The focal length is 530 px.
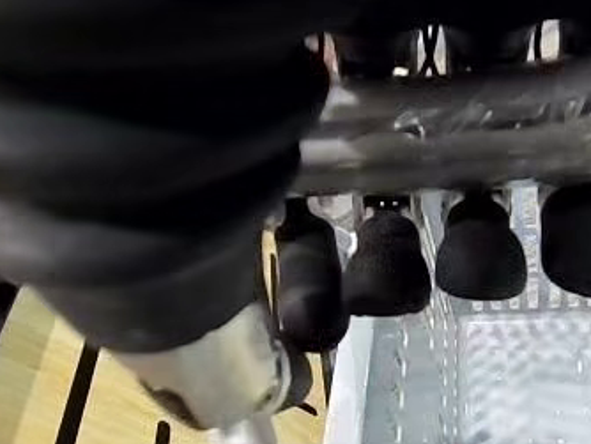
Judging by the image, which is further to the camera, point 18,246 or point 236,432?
point 236,432

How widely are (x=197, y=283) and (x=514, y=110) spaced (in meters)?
0.061

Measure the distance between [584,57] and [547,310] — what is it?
0.996 ft

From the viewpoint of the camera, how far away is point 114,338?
7.3 cm

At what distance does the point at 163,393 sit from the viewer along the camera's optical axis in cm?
8.5

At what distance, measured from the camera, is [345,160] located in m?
0.103

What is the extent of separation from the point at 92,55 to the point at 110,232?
18 mm

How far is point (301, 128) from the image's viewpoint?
6.3 centimetres

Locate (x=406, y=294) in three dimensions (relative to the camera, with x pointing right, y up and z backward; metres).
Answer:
(0.026, -0.017, -0.122)

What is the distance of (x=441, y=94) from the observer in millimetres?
95

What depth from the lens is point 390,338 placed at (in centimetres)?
24.1

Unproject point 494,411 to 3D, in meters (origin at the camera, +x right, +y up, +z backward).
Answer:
(0.127, -0.121, -0.319)

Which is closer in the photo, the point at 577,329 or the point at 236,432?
the point at 236,432

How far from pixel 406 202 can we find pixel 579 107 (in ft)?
0.161

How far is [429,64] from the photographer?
0.104 metres

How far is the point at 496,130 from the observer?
0.093m

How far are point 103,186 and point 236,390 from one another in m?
0.045

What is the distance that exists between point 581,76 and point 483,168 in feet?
0.074

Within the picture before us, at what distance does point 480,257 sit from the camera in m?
0.118

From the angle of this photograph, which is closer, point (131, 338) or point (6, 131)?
point (6, 131)

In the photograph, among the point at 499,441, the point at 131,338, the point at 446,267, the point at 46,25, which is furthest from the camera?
the point at 499,441

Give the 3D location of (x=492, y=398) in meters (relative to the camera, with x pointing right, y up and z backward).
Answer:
(0.127, -0.114, -0.323)

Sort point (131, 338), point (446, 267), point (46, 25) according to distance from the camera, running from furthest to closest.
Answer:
1. point (446, 267)
2. point (131, 338)
3. point (46, 25)
